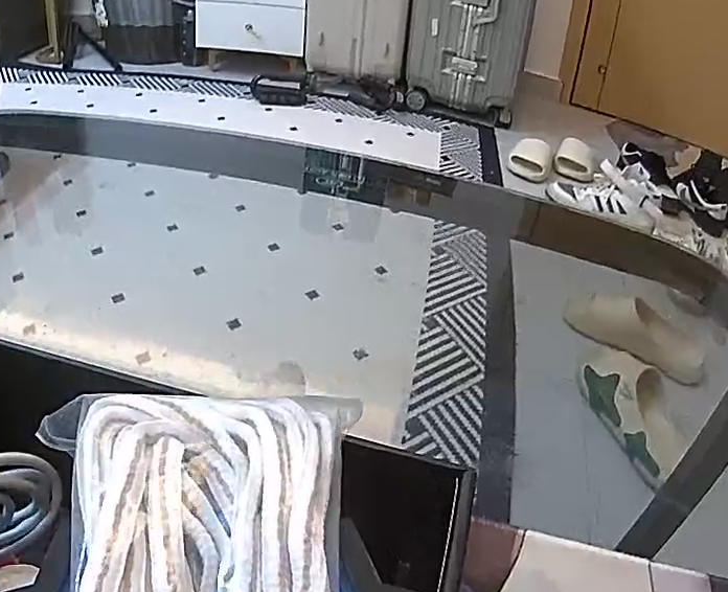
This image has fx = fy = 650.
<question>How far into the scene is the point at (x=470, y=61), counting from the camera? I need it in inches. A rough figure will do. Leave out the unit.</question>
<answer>70</answer>
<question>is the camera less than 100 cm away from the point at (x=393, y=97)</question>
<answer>No</answer>
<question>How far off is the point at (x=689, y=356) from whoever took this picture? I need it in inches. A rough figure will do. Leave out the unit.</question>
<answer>14</answer>
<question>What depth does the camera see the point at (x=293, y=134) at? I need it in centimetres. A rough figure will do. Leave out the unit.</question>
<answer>160</answer>
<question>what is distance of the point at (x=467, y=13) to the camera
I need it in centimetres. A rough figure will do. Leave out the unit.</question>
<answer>170</answer>
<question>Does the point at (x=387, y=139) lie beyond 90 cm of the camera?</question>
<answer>Yes</answer>
